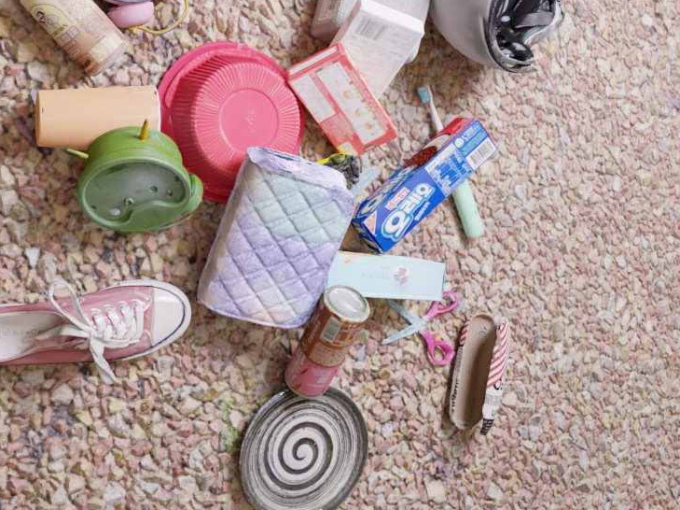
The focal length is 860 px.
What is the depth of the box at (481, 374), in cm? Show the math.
Edges: (485, 313), (467, 428)
Real size ≈ 16.1 cm
Size in the image = √((485 − 467)² + (428 − 313)²) = 116 px
Distance from the camera = focal length × real size ÷ size in the image = 860 × 16.1 ÷ 116 = 119.4 cm
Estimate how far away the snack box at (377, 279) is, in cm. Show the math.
Edges: (328, 273), (444, 282)
Real size ≈ 14.6 cm
Size in the image = √((444 − 328)² + (282 − 273)²) = 116 px
Distance from the camera = focal length × real size ÷ size in the image = 860 × 14.6 ÷ 116 = 108.2 cm
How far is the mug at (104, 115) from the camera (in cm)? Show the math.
Edges: (35, 122), (161, 114)
Real size ≈ 13.5 cm
Size in the image = √((161 − 35)² + (122 − 114)²) = 126 px
Distance from the camera = focal length × real size ÷ size in the image = 860 × 13.5 ÷ 126 = 92.1 cm
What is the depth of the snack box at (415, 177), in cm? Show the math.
Edges: (362, 239), (484, 128)
Real size ≈ 21.1 cm
Size in the image = √((484 − 362)² + (239 − 128)²) = 165 px
Distance from the camera = focal length × real size ÷ size in the image = 860 × 21.1 ÷ 165 = 110.0 cm
